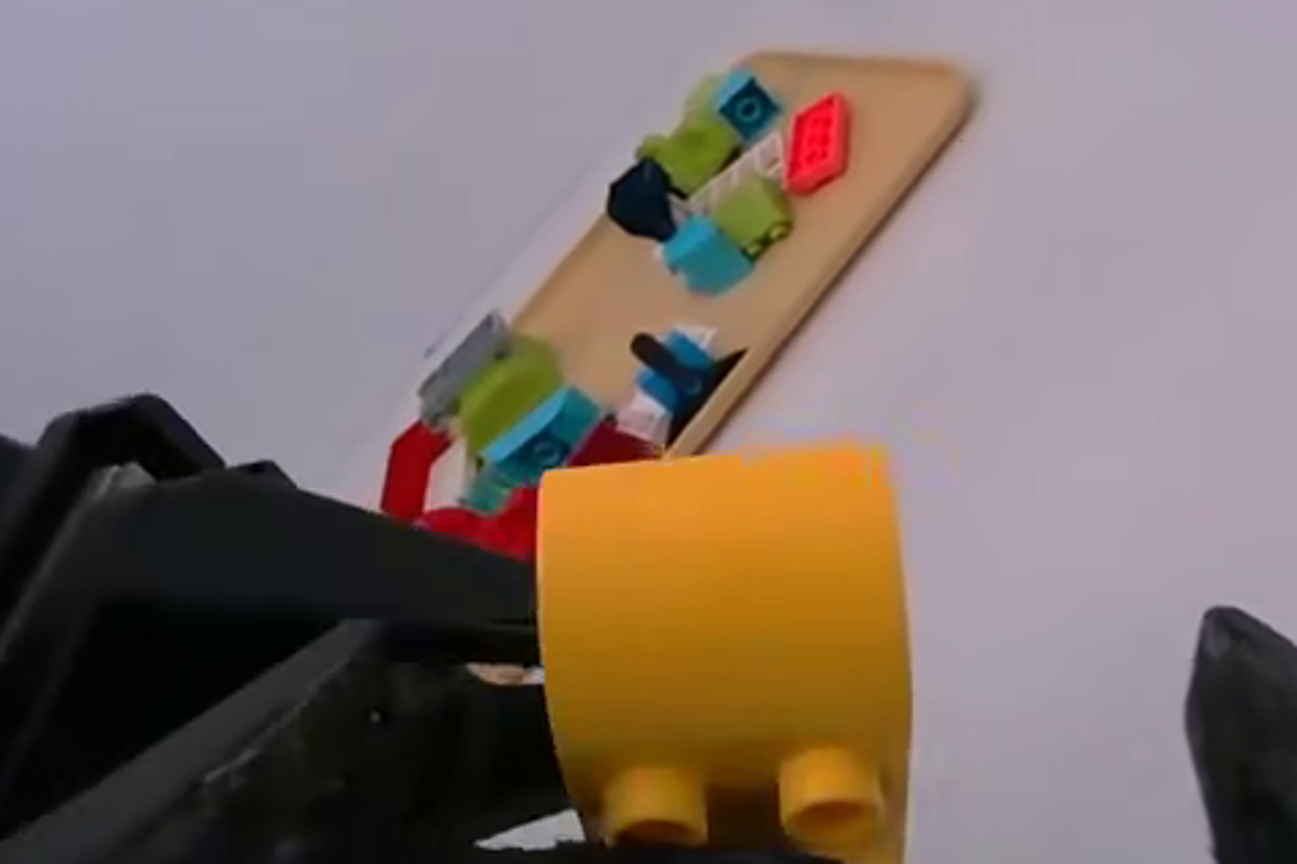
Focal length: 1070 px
the curved yellow plastic block @ (723,600) width: 3 cm.
the tan rectangular tray @ (892,113)-the curved yellow plastic block @ (723,600) closer to camera: The curved yellow plastic block.
